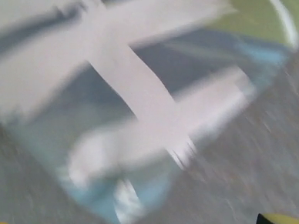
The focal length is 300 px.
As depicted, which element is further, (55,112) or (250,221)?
(250,221)

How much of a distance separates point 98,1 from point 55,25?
19mm

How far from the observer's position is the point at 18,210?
0.444 ft

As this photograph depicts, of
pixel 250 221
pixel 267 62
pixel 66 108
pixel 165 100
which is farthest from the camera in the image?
pixel 250 221

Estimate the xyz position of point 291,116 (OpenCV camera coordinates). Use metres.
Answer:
(0.118, 0.004, 0.260)

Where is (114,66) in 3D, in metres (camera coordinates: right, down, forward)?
(-0.014, -0.017, 0.116)

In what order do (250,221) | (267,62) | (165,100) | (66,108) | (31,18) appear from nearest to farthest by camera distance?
(31,18)
(66,108)
(165,100)
(267,62)
(250,221)

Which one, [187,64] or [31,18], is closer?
[31,18]

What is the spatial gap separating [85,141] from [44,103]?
2.4cm

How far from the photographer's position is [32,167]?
0.441 ft

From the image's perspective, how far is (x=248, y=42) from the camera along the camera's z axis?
0.149m

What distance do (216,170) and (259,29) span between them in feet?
0.349

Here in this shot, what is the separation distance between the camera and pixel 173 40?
129 millimetres

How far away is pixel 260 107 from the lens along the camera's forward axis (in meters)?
0.229

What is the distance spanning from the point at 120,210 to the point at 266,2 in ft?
0.395

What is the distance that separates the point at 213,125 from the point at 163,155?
0.029 meters

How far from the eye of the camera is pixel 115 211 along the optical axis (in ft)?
0.440

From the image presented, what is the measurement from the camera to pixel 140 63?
0.122 metres

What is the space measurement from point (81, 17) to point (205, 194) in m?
0.161

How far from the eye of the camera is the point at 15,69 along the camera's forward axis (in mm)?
91

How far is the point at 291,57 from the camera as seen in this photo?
0.771ft

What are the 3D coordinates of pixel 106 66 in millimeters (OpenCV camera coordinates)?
(-16, -17, 114)
